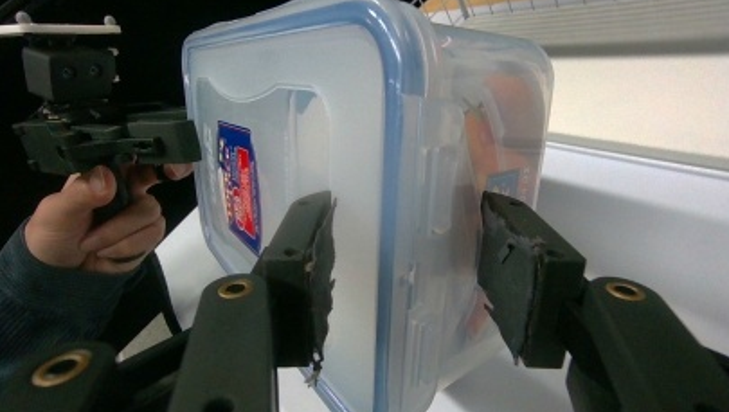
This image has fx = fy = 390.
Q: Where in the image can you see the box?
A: (x=346, y=107)
